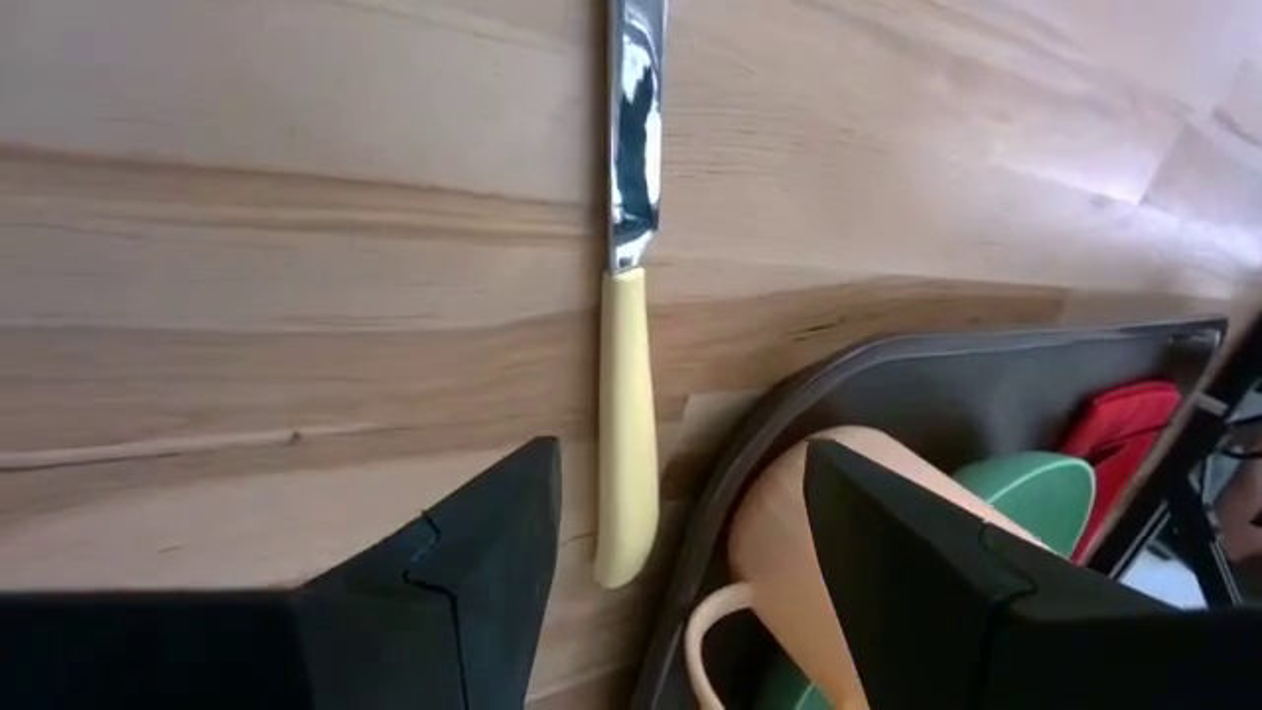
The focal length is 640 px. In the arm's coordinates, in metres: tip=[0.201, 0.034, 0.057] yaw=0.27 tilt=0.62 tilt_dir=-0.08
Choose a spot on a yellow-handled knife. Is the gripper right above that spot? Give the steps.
Yellow-handled knife: pixel (628, 375)
Where the gripper would land: (526, 323)
Offset right in the picture ≈ 0.023 m
Offset up in the picture ≈ -0.019 m
Picture right, in the arm's axes = (cos(yaw), sin(yaw)) = (cos(0.27), sin(0.27)) = (0.964, 0.267)
Picture up, in the arm's axes = (-sin(yaw), cos(yaw)) = (-0.267, 0.964)
Move = offset right × picture right + offset up × picture up = 0.023 × (0.964, 0.267) + (-0.019) × (-0.267, 0.964) = (0.027, -0.012) m
Goal = tip + move = (0.201, 0.034) + (0.027, -0.012) = (0.228, 0.022) m
Distance to move = √(0.027² + (-0.012)²) = 0.030 m
Lined up (within 0.02 m)? 0.030 ≥ 0.02, so no
